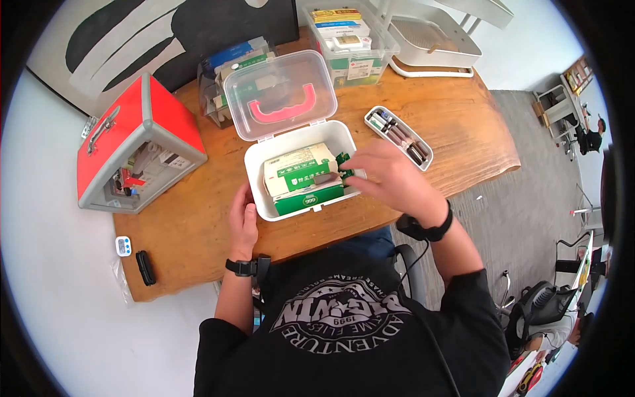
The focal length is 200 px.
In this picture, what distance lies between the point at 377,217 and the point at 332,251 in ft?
0.586

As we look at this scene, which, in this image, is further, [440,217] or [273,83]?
[273,83]

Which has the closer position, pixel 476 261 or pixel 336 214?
pixel 476 261

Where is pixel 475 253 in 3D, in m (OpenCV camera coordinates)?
(0.322, 0.112, 0.275)

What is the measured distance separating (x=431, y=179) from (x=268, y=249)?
1.516 feet

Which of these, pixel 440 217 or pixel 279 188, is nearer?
pixel 440 217

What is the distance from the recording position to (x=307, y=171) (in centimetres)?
39.4

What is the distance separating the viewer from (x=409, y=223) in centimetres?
32.7

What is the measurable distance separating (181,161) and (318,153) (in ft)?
1.119

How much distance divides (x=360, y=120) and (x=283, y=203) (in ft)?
1.007

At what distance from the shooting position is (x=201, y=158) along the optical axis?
470 millimetres

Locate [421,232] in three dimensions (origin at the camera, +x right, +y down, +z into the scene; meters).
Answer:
(0.200, 0.067, 0.310)

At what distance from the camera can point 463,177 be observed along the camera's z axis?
1.551ft

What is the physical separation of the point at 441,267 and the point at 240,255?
1.402 ft

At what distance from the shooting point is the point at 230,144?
50.4cm

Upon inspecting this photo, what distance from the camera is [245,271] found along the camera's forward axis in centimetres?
41.0

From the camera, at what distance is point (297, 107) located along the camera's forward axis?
1.370ft

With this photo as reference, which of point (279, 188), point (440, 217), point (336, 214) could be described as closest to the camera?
point (440, 217)

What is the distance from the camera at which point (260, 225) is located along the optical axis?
0.481 metres

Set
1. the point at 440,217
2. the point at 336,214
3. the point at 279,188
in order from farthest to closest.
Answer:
the point at 336,214 → the point at 279,188 → the point at 440,217

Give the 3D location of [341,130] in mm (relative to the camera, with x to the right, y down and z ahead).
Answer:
(70, -130, 396)

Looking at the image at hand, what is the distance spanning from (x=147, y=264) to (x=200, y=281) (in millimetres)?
198

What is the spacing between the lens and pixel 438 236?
0.287 m
